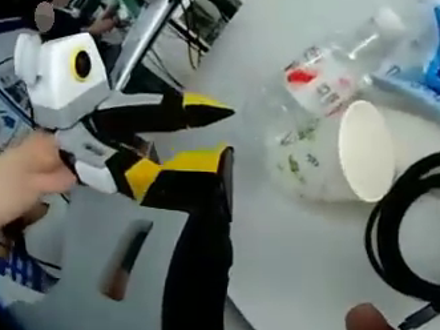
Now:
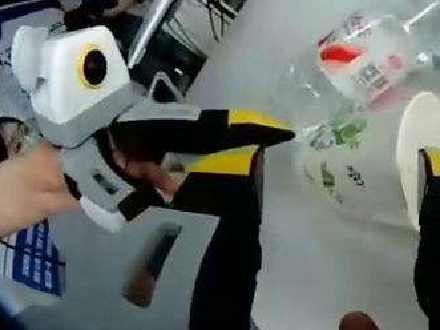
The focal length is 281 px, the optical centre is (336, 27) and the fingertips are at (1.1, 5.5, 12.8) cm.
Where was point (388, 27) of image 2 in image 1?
[338, 56]
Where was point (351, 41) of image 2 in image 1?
[310, 67]
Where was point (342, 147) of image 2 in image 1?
[303, 141]
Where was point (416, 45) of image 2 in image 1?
[360, 69]
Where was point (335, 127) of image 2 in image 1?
[299, 130]
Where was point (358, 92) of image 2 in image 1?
[316, 106]
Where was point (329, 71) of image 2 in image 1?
[293, 90]
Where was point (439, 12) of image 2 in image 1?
[377, 44]
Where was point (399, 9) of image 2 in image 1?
[346, 42]
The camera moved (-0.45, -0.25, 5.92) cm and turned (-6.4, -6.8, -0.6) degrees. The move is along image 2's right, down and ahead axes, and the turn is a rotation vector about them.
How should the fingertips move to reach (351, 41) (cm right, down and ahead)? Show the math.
Match in image 1: (310, 67)
Lens distortion: small
Without the rotation = (310, 67) rotated by (6.4, 6.8, 0.6) degrees = (343, 35)
Shift in x = 343 − 351 = -8 px, too small to triangulate
Estimated depth ≈ 18.4 cm
Right of the camera = (x − centre x) × depth / focal length = (351 − 336) × 18.4 / 281 = 1.0 cm
Down from the camera = (y − centre y) × depth / focal length = (41 − 27) × 18.4 / 281 = 0.9 cm
From the fingertips = (right, down, depth) − fingertips = (1.0, 0.9, 18.4) − (1.1, 5.5, 12.8) = (-0.1, -4.6, 5.6) cm
Would closing now pinch that exact spot? no
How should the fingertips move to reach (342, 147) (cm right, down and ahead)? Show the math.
Match in image 1: (303, 141)
Lens distortion: small
Without the rotation = (303, 141) rotated by (6.4, 6.8, 0.6) degrees = (336, 105)
Shift in y = 105 − 147 = -42 px
Pixels from centre = 105 − 27 = 78 px
Depth = (focal length × move down − pixels from centre × move ahead) / shift = (281 × (-0.25) − 78 × 5.92) / (-42) = (-70.25 − 461.76) / (-42) = -532.01 / (-42) = 12.7 cm
Right of the camera ≈ 0.3 cm
Down from the camera ≈ 5.8 cm
From the fingertips = (right, down, depth) − fingertips = (0.3, 5.8, 12.7) − (1.1, 5.5, 12.8) = (-0.8, 0.3, -0.1) cm
Would closing now pinch that exact spot? yes
